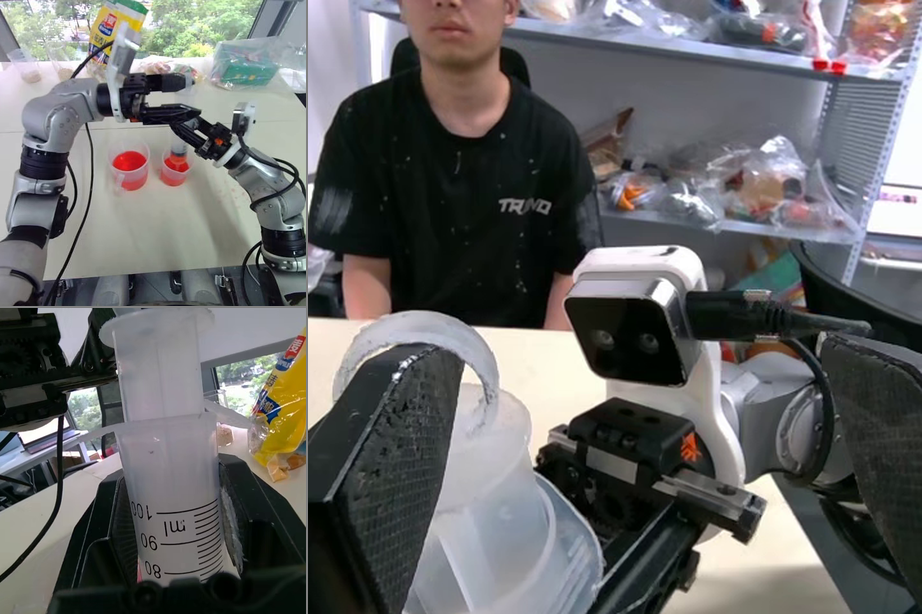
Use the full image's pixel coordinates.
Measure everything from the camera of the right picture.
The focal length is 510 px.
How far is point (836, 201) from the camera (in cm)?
154.3
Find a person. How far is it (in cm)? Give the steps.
Pixel: (462, 161)
Edges: (320, 154), (590, 168)
Size in pixels = √((590 - 320)² + (168 - 154)²) = 270 px
Physical size ≈ 43.7 cm
Depth = focal length × physical size / size in pixels = 510 × 43.7 / 270 = 82.5 cm
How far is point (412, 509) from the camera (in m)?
0.075
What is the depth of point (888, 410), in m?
0.079
